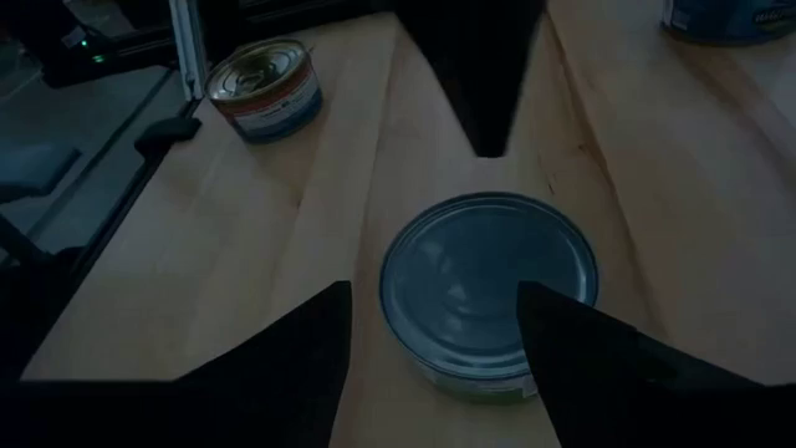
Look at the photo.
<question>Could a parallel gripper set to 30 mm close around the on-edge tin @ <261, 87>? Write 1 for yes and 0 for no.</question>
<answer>0</answer>
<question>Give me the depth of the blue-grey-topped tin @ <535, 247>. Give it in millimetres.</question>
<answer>161</answer>
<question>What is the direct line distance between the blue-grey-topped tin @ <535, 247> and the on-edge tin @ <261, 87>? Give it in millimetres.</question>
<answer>232</answer>
